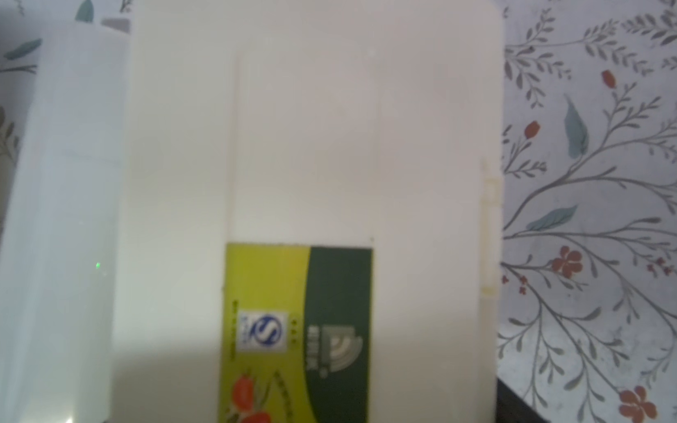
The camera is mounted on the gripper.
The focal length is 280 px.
the surface at 539,76 distance from viewpoint ... 16 centimeters
the surface at 521,344 z distance from camera ... 15 centimeters
the surface at 624,286 depth from viewpoint ... 15 centimeters
